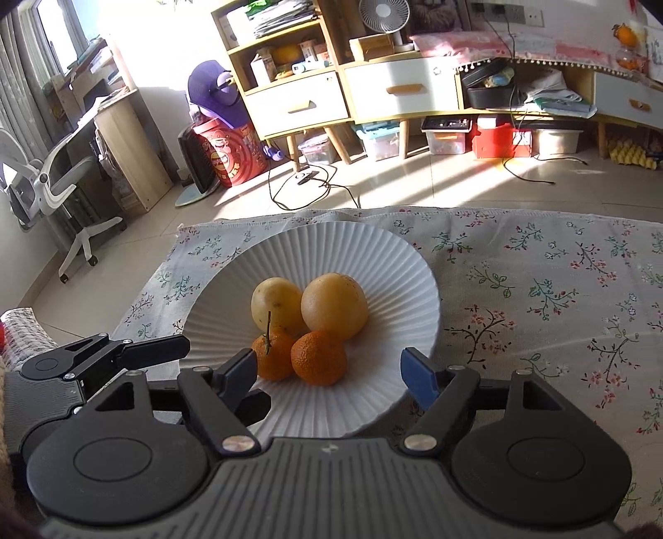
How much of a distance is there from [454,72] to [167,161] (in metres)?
1.258

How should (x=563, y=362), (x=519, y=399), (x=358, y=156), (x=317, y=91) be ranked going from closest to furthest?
(x=519, y=399) < (x=563, y=362) < (x=317, y=91) < (x=358, y=156)

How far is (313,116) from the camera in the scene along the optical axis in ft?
2.515

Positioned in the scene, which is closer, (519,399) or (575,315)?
(519,399)

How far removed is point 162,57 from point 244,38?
54.2cm

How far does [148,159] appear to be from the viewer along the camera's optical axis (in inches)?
45.39

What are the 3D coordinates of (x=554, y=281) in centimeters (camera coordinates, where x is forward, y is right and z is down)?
(16.8, 15.3, 0.0)

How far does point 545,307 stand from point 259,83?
0.891m

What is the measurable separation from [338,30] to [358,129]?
12.10 inches

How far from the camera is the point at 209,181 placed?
102.8 cm

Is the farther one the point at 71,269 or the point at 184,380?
the point at 71,269

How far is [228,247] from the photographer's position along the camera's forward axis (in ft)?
0.949

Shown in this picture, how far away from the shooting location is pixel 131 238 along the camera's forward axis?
1.058 meters

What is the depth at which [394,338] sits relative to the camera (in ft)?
0.523

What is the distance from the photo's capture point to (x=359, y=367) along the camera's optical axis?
158mm

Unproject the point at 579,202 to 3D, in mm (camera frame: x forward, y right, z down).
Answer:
(533, 592, -187)

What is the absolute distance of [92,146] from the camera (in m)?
0.930

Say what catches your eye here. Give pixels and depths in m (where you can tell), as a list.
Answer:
- plain tangerine (318, 359): 0.146 m
- white ribbed plate (332, 236): 0.221 m
- flowered cloth (539, 290): 0.167 m
- stemmed tangerine (272, 357): 0.159 m
- office chair (62, 187)
